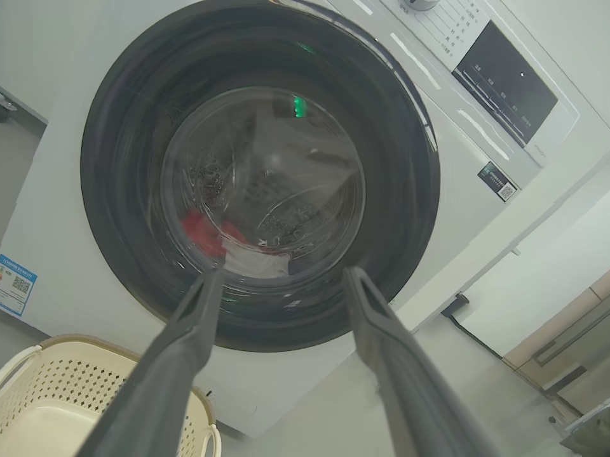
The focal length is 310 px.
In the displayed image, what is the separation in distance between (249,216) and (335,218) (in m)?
0.123

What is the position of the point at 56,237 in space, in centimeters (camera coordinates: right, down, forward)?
(-33.6, 1.1, 39.2)

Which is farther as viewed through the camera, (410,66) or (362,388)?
(362,388)

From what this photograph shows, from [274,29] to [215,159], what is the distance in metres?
0.168

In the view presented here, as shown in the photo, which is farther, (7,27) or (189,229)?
(7,27)

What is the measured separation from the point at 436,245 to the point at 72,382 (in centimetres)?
55.3

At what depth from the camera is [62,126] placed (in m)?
0.357

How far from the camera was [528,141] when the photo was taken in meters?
0.421

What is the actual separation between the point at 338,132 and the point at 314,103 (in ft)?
0.148

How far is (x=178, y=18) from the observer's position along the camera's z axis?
318 mm

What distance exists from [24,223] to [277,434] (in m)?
0.611

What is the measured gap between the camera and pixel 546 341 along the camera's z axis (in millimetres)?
2541

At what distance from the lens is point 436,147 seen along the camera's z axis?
1.250 feet

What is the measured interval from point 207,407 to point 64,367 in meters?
0.206

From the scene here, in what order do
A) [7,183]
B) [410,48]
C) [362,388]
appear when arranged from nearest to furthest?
1. [410,48]
2. [7,183]
3. [362,388]

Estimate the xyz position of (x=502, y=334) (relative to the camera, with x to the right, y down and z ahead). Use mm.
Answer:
(1563, 846, 2537)

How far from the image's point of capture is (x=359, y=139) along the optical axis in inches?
15.50

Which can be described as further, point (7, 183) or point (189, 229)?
point (7, 183)

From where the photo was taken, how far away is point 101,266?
0.407m

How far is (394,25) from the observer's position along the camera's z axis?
35.0cm

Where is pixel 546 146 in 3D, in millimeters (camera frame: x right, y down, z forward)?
(314, -106, 427)

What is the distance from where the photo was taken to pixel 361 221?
0.434m

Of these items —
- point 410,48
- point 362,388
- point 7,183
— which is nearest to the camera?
point 410,48
